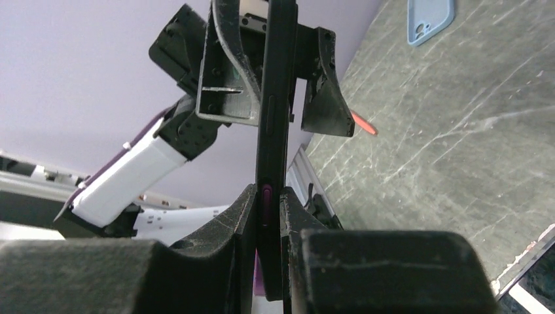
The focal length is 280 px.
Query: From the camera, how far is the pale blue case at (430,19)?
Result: 44.8 cm.
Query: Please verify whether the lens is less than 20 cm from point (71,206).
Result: No.
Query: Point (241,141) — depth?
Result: 74.1 cm.
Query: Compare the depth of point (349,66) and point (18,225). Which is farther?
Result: Point (18,225).
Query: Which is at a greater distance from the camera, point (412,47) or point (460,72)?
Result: Point (412,47).
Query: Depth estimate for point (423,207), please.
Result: 36.3 cm.
